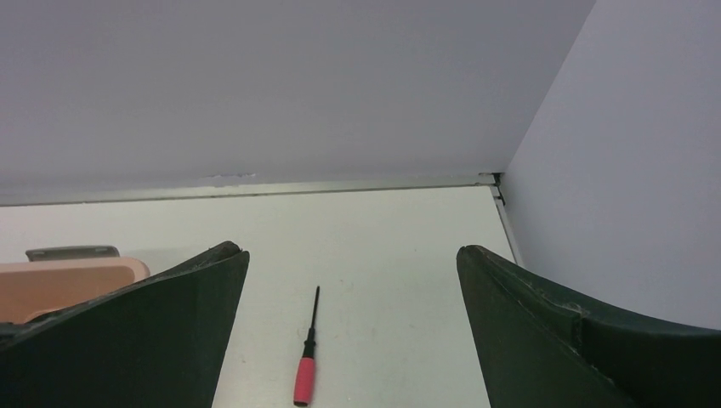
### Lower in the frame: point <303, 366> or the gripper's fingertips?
Point <303, 366>.

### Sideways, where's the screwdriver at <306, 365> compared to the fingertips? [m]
Left by 0.062 metres.

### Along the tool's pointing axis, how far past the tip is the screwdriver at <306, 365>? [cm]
6.1 centimetres.

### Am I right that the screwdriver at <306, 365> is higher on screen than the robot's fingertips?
No.

